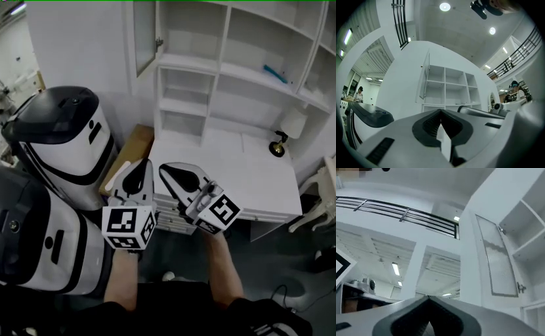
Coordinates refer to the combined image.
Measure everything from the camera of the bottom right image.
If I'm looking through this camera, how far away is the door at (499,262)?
roughly 42.9cm

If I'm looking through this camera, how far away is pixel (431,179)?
roughly 335.8cm

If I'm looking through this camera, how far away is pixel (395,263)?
roughly 257.4cm

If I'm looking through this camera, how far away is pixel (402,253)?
roughly 263.2cm

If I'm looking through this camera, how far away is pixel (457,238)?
roughly 254.7cm

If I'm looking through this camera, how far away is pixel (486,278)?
roughly 34.4cm

